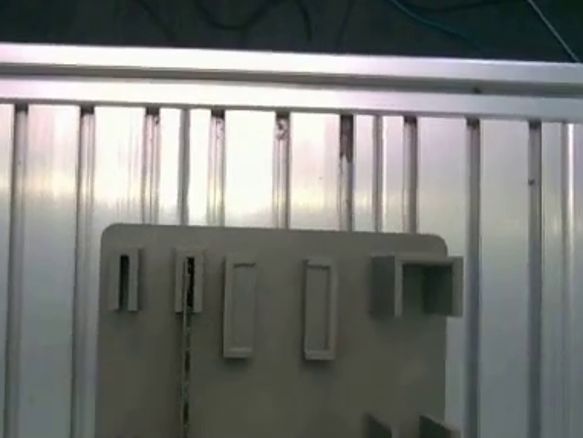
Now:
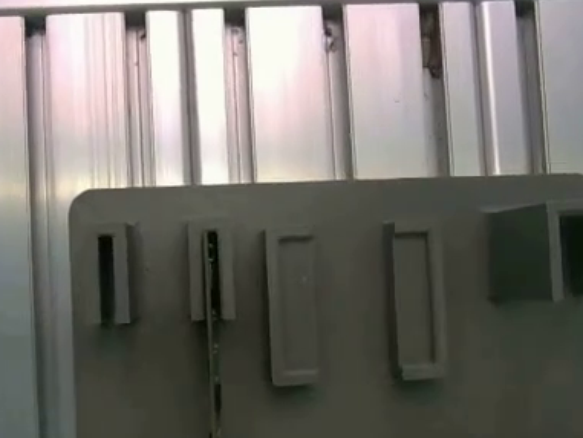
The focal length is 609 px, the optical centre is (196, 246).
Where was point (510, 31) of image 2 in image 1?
[399, 136]
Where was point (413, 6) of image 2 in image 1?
[336, 116]
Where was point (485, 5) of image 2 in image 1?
[384, 118]
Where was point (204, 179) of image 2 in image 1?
[190, 221]
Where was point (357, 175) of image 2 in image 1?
[290, 225]
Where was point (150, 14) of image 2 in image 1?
[163, 110]
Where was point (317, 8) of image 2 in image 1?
[272, 113]
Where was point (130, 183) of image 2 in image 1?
[142, 219]
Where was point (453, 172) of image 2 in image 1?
[354, 227]
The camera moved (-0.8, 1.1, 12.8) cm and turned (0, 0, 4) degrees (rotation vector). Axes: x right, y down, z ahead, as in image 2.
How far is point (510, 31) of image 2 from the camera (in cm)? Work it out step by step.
Match in image 1: (399, 136)
Lens distortion: small
Corrected for the turn = (399, 136) rotated by (0, 0, -4) degrees = (391, 122)
Parallax in x = 391 − 510 = -119 px
Pixels from centre = 391 − 196 = 195 px
Depth = (focal length × move right − pixels from centre × move ahead) ÷ parallax = (609 × (-0.8) − 195 × 12.8) ÷ (-119) = (-487.2 − 2496) ÷ (-119) = -2983.2 ÷ (-119) = 25.1 cm
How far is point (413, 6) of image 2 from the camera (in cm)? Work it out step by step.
Match in image 1: (336, 116)
Lens distortion: small
Corrected for the turn = (336, 116) rotated by (0, 0, -4) degrees = (327, 107)
Parallax in y = 107 − 6 = 101 px
Pixels from centre = 107 − 246 = -139 px
Depth = (focal length × move down − pixels from centre × move ahead) ÷ parallax = (609 × 1.1 − (-139) × 12.8) ÷ 101 = (669.9 − (-1779.2)) ÷ 101 = 2449.1 ÷ 101 = 24.2 cm
